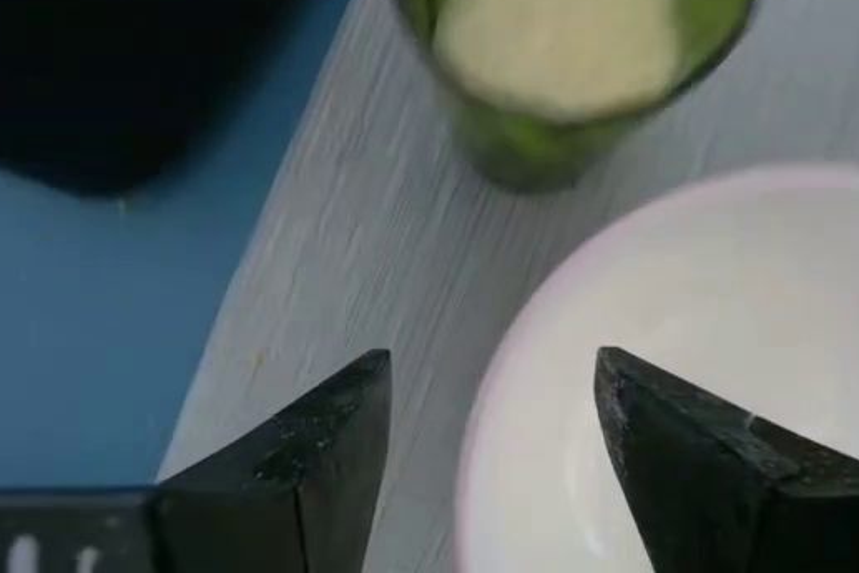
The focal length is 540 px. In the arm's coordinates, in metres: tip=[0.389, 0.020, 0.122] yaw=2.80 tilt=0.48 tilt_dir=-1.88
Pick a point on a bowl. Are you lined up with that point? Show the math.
Bowl: at (781, 283)
Spot straight below the gripper: (497, 366)
Error right in the image ≈ 0.104 m
Error up in the image ≈ 0.027 m
Image right, in the arm's axes = (cos(yaw), sin(yaw)) = (cos(2.80), sin(2.80)) = (-0.942, 0.335)
Image up, in the arm's axes = (-sin(yaw), cos(yaw)) = (-0.335, -0.942)
Move = error right × image right + error up × image up = 0.104 × (-0.942, 0.335) + 0.027 × (-0.335, -0.942) = (-0.107, 0.009) m
New position = tip + move = (0.389, 0.020) + (-0.107, 0.009) = (0.282, 0.029) m
Length of the move = √((-0.107)² + 0.009²) = 0.107 m
Lined up (within 0.02 m)? 0.107 ≥ 0.02, so no
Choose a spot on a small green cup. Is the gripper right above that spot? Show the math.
Small green cup: at (530, 150)
Spot straight below the gripper: (497, 366)
Error right in the image ≈ 0.011 m
Error up in the image ≈ 0.062 m
Image right, in the arm's axes = (cos(yaw), sin(yaw)) = (cos(2.80), sin(2.80)) = (-0.942, 0.335)
Image up, in the arm's axes = (-sin(yaw), cos(yaw)) = (-0.335, -0.942)
Move = error right × image right + error up × image up = 0.011 × (-0.942, 0.335) + 0.062 × (-0.335, -0.942) = (-0.031, -0.055) m
New position = tip + move = (0.389, 0.020) + (-0.031, -0.055) = (0.358, -0.035) m
Length of the move = √((-0.031)² + (-0.055)²) = 0.063 m
Lined up (within 0.02 m)? 0.063 ≥ 0.02, so no
